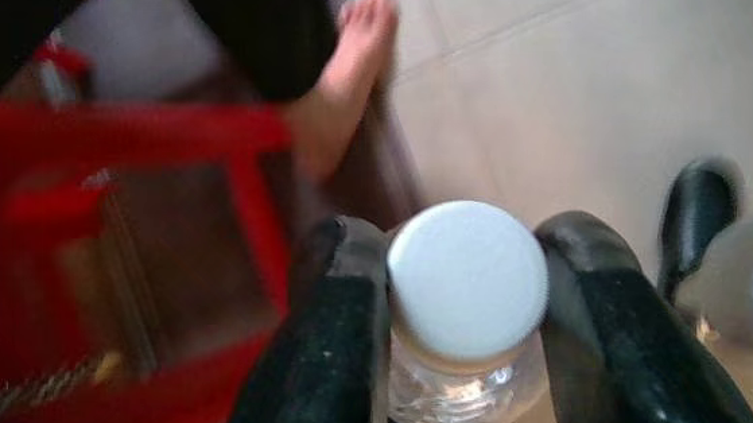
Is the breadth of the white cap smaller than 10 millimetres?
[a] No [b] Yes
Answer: a
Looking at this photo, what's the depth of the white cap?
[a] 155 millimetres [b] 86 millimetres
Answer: b
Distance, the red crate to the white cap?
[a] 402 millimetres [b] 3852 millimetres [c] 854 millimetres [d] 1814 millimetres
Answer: c
